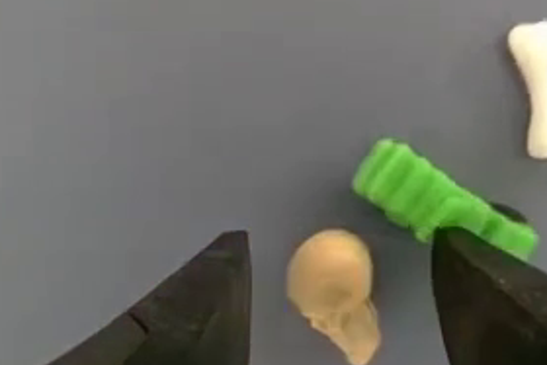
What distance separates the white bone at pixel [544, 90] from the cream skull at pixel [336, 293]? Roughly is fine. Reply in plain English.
~2 inches
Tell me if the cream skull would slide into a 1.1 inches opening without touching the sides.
yes
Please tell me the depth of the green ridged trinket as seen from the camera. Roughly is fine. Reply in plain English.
I'd say 4 inches.
